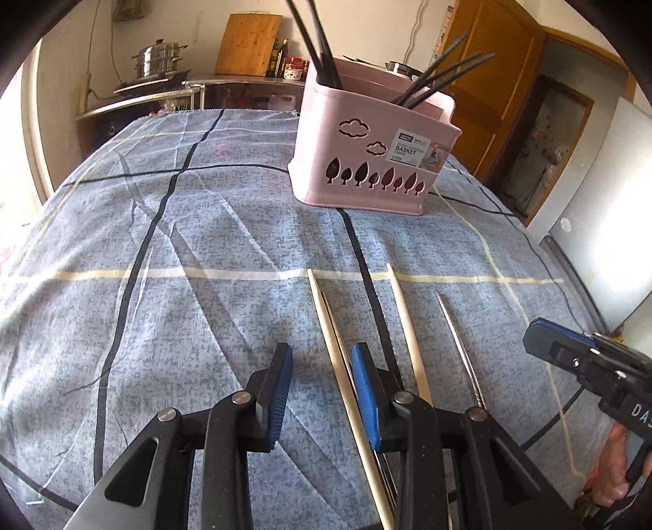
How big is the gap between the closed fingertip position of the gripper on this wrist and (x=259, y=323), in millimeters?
38

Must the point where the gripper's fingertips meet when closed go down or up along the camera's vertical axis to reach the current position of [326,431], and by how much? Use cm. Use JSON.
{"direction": "down", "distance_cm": 3.6}

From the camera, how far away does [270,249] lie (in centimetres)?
17.5

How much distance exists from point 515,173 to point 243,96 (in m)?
3.338

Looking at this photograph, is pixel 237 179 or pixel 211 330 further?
pixel 237 179

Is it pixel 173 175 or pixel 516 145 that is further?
pixel 516 145

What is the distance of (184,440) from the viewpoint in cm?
6.0

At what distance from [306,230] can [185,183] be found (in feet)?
0.443

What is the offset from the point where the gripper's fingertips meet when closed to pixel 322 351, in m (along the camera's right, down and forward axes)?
(0.000, 0.001, 0.003)

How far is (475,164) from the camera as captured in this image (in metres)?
1.412

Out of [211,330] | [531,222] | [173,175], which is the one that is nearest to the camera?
[211,330]

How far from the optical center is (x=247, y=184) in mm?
223

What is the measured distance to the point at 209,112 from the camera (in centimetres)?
37.9

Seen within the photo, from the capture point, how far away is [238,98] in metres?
1.078

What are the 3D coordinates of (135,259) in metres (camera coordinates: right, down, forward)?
(-0.133, -0.018, 0.140)

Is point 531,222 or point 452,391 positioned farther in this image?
point 531,222

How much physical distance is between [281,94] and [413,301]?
4.895ft

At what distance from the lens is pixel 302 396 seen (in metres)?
0.116

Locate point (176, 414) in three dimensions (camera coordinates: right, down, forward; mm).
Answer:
(-49, 43, 65)

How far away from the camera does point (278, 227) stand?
0.189 meters

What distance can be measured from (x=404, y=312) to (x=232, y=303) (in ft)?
0.358

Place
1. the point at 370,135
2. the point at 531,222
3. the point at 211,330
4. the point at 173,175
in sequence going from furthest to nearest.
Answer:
the point at 531,222 > the point at 173,175 > the point at 370,135 > the point at 211,330

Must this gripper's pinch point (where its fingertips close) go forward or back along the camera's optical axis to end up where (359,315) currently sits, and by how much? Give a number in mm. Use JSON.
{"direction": "forward", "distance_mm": 25}

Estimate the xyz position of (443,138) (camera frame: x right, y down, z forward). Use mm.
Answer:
(115, -140, 188)

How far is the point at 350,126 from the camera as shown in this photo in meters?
0.173

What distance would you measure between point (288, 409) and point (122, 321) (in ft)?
0.360

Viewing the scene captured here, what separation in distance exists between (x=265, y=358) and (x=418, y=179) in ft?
0.722
